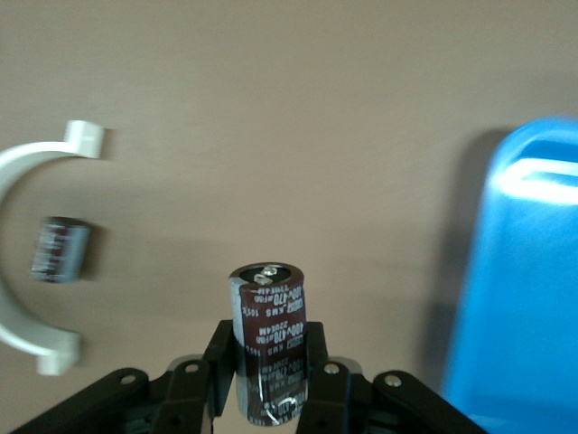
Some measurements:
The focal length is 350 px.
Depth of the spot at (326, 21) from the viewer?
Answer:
Roughly 0.263 meters
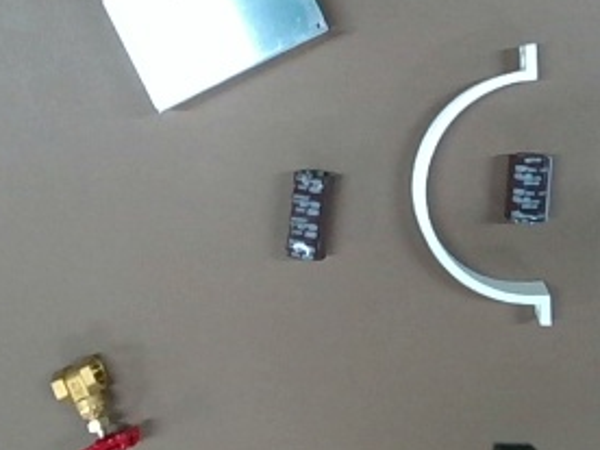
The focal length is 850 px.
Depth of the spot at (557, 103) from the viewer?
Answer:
Roughly 0.602 meters
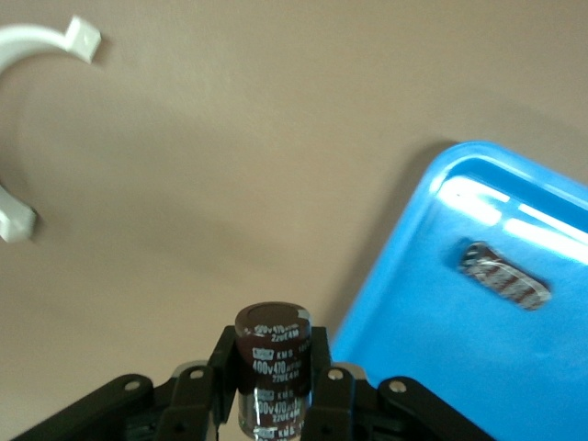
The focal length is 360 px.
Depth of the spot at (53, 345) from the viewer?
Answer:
Roughly 0.352 meters
